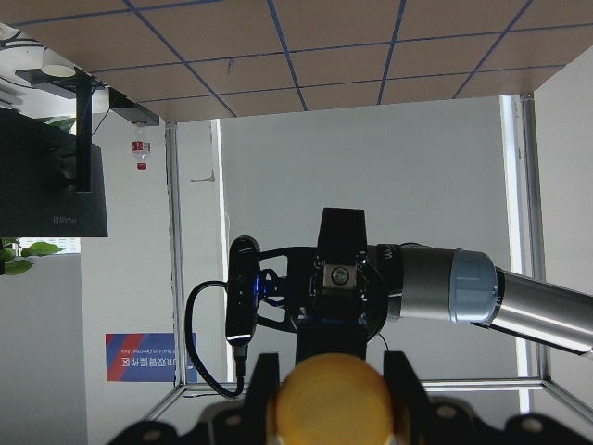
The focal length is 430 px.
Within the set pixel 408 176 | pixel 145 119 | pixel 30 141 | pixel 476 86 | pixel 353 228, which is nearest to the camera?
pixel 353 228

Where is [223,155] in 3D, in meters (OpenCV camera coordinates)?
(-0.447, -0.403, 2.584)

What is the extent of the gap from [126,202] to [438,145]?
1.87 m

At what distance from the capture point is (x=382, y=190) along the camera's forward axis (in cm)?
244.9

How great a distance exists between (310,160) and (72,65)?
64.02 inches

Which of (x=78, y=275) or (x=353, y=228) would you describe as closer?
(x=353, y=228)

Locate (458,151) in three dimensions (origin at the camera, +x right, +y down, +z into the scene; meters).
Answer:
(0.886, -0.394, 2.393)

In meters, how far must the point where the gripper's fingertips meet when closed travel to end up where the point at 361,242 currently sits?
0.12

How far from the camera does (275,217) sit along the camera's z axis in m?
2.53

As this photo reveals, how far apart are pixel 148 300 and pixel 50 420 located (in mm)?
1057

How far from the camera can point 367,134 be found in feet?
8.08

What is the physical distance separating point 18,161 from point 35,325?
2.11 m

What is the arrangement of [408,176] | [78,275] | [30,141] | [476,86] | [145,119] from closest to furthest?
[30,141] < [476,86] < [145,119] < [408,176] < [78,275]

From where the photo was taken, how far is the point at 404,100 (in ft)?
4.56

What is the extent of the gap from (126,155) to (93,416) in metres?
1.61

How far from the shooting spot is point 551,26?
2.989 feet

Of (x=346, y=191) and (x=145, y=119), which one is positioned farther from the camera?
(x=346, y=191)

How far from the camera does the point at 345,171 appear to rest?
247.9 cm

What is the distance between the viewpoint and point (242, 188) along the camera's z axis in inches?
100.99

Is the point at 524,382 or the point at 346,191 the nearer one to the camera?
the point at 524,382

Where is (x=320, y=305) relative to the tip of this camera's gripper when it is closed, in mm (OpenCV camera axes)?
(1, -10, 89)

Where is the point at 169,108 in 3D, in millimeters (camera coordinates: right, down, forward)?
(-399, -351, 1331)

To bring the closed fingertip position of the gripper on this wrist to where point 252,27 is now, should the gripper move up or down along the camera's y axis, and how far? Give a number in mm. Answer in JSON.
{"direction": "up", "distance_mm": 443}

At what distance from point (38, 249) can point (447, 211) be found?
8.268 feet

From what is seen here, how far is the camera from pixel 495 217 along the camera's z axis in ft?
7.76

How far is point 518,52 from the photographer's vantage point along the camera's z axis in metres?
1.04

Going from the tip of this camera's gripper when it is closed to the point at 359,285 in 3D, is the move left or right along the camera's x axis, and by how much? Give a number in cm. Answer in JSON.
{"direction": "right", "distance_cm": 2.4}
